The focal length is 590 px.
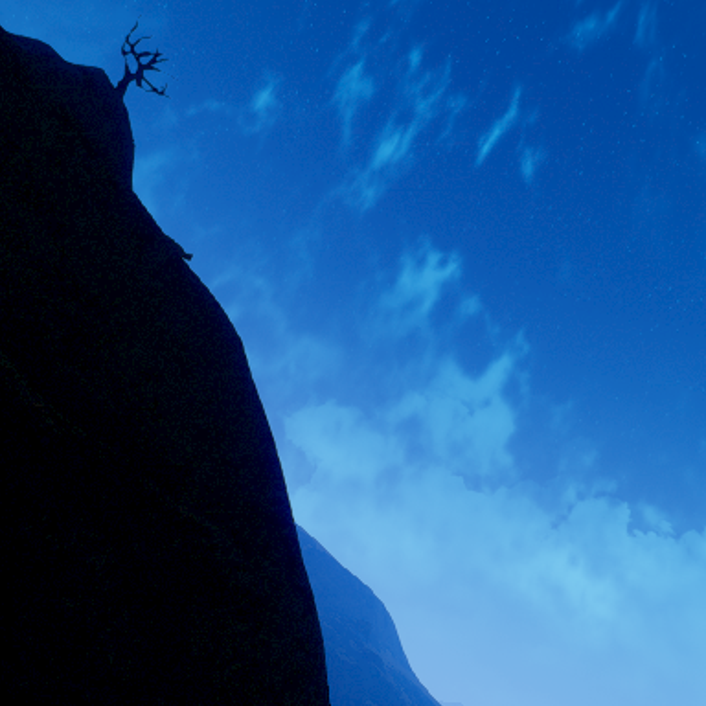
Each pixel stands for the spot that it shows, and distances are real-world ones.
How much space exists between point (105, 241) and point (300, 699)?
444 inches

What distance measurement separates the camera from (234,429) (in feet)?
50.4

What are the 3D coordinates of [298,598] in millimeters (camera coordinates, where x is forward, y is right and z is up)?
(13065, -1287, -5655)

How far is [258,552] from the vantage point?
42.0 feet

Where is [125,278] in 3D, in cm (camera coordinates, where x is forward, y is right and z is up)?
(1487, -576, 182)

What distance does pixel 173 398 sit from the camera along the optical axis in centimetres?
1406

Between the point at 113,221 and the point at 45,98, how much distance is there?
2963 millimetres

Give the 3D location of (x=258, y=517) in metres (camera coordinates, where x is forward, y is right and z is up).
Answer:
(13.92, -2.34, -4.02)

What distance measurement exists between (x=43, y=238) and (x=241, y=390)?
20.7 ft

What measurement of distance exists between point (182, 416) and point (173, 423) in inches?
15.2

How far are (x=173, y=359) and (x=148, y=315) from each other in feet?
4.35

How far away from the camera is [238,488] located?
46.8 feet

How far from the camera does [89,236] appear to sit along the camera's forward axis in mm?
13843

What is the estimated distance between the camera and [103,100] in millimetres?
23427

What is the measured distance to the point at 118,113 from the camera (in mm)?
24234

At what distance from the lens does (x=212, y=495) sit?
13.2 meters

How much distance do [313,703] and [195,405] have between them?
23.8 ft

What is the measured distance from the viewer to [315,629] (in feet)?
43.0
